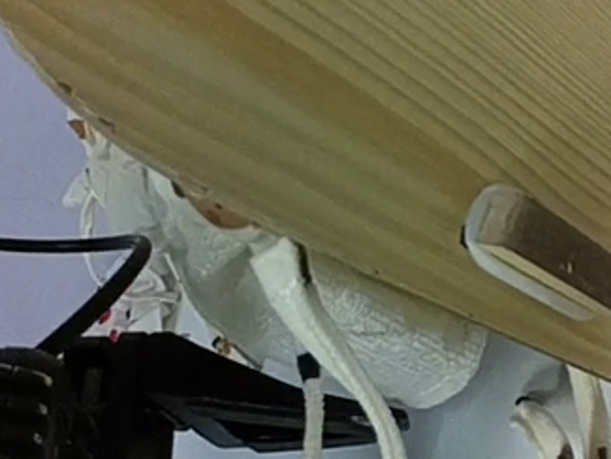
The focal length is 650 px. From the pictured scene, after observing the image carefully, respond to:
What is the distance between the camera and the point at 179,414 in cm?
19.1

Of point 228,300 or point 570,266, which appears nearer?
point 570,266

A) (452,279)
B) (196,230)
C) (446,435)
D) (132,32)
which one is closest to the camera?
(132,32)

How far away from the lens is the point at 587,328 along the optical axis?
113 mm

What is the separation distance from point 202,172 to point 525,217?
51 millimetres

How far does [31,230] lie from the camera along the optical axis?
773 millimetres

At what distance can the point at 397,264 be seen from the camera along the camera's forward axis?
9.6 cm

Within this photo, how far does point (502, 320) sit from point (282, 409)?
95 millimetres

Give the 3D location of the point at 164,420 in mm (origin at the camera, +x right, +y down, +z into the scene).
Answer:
(-45, 58, 192)

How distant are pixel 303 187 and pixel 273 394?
108mm

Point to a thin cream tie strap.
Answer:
[386, 431]

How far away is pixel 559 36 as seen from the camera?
10.7 centimetres

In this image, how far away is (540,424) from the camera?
0.564ft

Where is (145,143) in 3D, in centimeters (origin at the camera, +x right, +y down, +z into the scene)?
(-2.1, -1.1, 8.1)

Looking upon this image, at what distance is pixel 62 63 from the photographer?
7.6cm

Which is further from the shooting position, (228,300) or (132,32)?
(228,300)

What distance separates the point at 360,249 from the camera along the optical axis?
0.307ft
